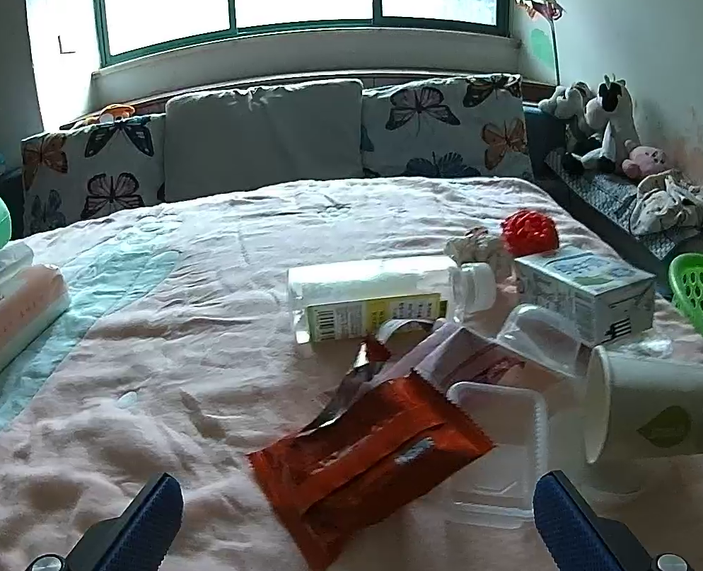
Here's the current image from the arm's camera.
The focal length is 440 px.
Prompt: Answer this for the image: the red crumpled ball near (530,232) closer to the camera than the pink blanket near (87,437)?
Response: no

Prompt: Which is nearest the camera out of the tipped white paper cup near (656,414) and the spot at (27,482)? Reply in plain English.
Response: Measured from the camera, the closer of the tipped white paper cup near (656,414) and the spot at (27,482) is the tipped white paper cup near (656,414).

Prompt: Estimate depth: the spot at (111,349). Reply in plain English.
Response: Along the camera's viewing axis, the spot at (111,349) is 338 mm out.

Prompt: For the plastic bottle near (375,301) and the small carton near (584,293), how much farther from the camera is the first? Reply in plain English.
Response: With the small carton near (584,293) set to zero depth, the plastic bottle near (375,301) sits at 53 mm.

